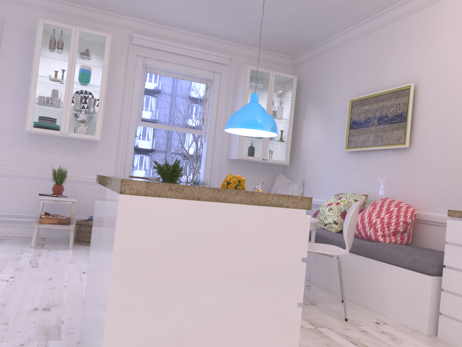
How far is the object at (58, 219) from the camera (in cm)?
438.1
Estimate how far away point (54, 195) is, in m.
4.578
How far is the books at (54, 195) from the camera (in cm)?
458.4
